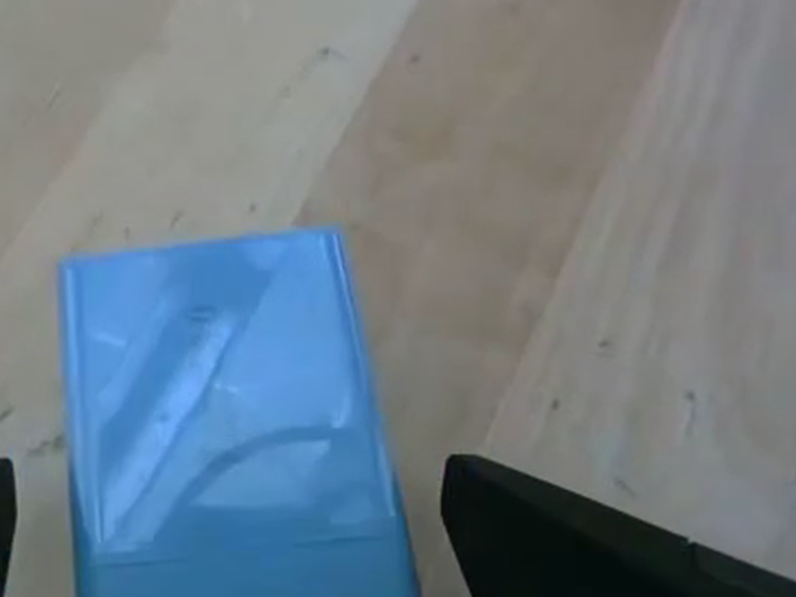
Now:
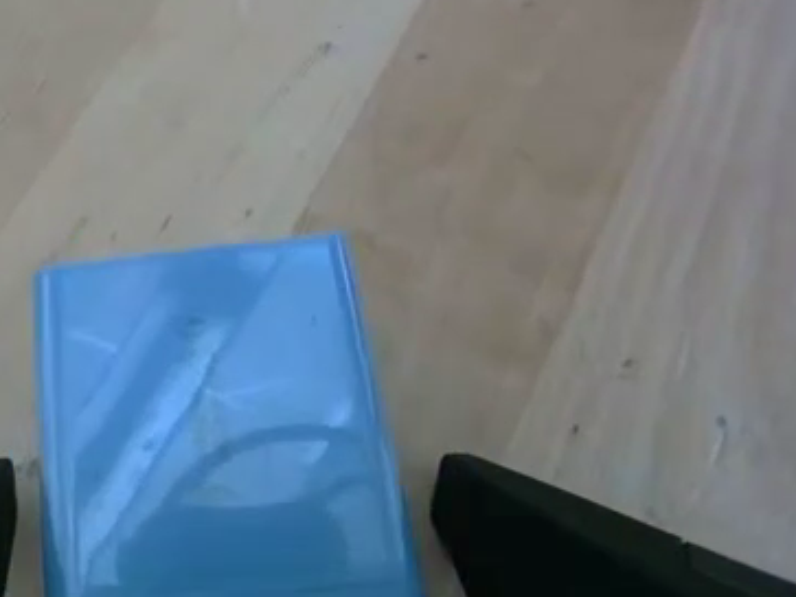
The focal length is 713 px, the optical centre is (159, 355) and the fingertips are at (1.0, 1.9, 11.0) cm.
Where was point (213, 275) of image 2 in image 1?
[220, 267]
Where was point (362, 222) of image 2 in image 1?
[358, 216]
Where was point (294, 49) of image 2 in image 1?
[295, 53]
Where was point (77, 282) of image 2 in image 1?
[95, 273]
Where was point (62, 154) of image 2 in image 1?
[78, 156]
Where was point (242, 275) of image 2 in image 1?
[247, 267]
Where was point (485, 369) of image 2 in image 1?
[471, 350]
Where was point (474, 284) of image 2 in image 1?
[462, 272]
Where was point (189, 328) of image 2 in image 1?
[199, 316]
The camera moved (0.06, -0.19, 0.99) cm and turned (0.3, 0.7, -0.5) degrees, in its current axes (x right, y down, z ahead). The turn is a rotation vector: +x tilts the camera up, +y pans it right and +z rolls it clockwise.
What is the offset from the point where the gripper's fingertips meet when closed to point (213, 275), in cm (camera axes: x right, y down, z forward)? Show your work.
Same point in image 1: (220, 267)
Lens distortion: small
Without the rotation = (220, 267) rotated by (-0.3, -0.7, 0.5) degrees = (212, 271)
Parallax in y = 271 - 275 = -4 px, too small to triangulate
Estimated depth: about 9.3 cm
Right of the camera = (x - centre x) * depth / focal length = (213 - 159) * 9.3 / 713 = 0.7 cm
Down from the camera = (y - centre y) * depth / focal length = (275 - 355) * 9.3 / 713 = -1.0 cm
From the fingertips = (right, down, depth) - fingertips = (0.7, -1.0, 9.3) - (1.0, 1.9, 11.0) = (-0.3, -2.9, -1.7) cm
Is that point where the fingertips would close? no
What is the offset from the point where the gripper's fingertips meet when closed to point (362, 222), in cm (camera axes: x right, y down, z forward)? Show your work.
Same point in image 1: (358, 216)
Lens distortion: small
Without the rotation = (358, 216) rotated by (-0.3, -0.7, 0.5) degrees = (350, 222)
Parallax in x = 350 - 362 = -12 px
Pixels from centre = 350 - 159 = 191 px
Depth = (focal length * move right - pixels from centre * move ahead) / parallax = (713 * 0.06 - 191 * 0.99) / (-12) = (42.78 - 189.09) / (-12) = -146.31 / (-12) = 12.2 cm
Right of the camera = (x - centre x) * depth / focal length = (362 - 159) * 12.2 / 713 = 3.5 cm
Down from the camera = (y - centre y) * depth / focal length = (222 - 355) * 12.2 / 713 = -2.3 cm
From the fingertips = (right, down, depth) - fingertips = (3.5, -2.3, 12.2) - (1.0, 1.9, 11.0) = (2.5, -4.2, 1.2) cm
Is that point where the fingertips would close? no
